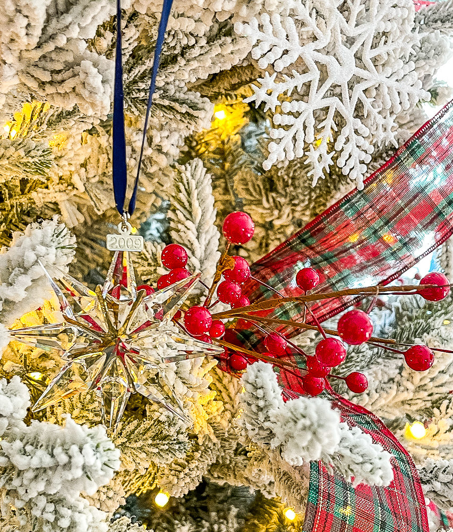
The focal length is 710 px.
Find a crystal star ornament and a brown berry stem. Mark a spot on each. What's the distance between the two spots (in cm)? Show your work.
Crystal star ornament: at (116, 340), depth ≈ 24.1 cm
Brown berry stem: at (257, 355), depth ≈ 26.0 cm
Offset in the image plane ≈ 4.9 cm
Depth offset = 26.0 - 24.1 = 1.9 cm
Straight-line distance = sqrt(offset in the image plane^2 + depth offset^2) = sqrt(4.9^2 + 1.9^2) = 5.3 cm
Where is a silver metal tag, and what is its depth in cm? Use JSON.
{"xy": [125, 239], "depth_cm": 24.2}
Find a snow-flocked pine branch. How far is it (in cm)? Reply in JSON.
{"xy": [308, 430], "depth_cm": 25.3}
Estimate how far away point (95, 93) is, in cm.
25.4
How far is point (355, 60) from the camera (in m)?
0.285
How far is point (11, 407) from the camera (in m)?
0.255
